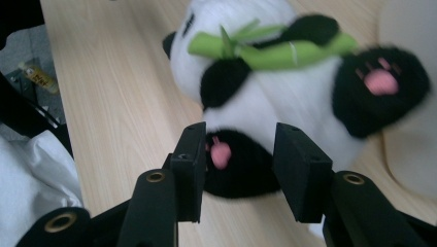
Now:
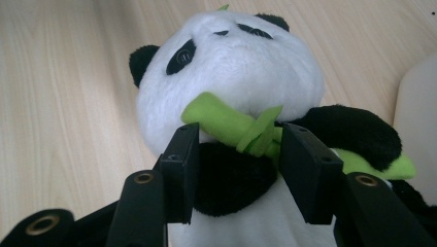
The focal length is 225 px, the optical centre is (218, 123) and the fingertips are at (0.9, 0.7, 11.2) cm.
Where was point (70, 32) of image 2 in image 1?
[120, 40]
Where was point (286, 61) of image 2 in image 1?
out of view
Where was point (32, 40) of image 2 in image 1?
[95, 51]
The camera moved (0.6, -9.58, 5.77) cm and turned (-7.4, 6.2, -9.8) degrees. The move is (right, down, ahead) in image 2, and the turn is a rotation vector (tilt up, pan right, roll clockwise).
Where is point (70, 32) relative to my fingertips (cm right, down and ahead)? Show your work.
Match in image 1: (120, 40)
Lens distortion: small
With the camera's turn undone = (120, 40) rotated by (7.4, -6.2, 9.8) degrees = (102, -21)
Shift in y = -21 - 32 = -53 px
Pixels from centre = -21 - 123 = -144 px
Depth = (focal length * move down - pixels from centre * move ahead) / shift = (225 * (-9.58) - (-144) * 5.77) / (-53) = (-2155.5 - (-830.88)) / (-53) = -1324.62 / (-53) = 25.0 cm
Right of the camera: about -16.6 cm
Down from the camera: about -10.3 cm
From the fingertips = (right, down, depth) - fingertips = (-16.6, -10.3, 25.0) - (0.9, 0.7, 11.2) = (-17.5, -11.0, 13.8) cm
Between the fingers? no
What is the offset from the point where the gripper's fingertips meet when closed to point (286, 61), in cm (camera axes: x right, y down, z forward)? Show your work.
Match in image 1: out of view, so can't triangulate
Depth by eye: about 11.4 cm
Right of the camera = (x - centre x) * depth / focal length = (286 - 218) * 11.4 / 225 = 3.4 cm
Down from the camera = (y - centre y) * depth / focal length = (61 - 123) * 11.4 / 225 = -3.1 cm
From the fingertips = (right, down, depth) - fingertips = (3.4, -3.1, 11.4) - (0.9, 0.7, 11.2) = (2.5, -3.8, 0.2) cm
Between the fingers? no
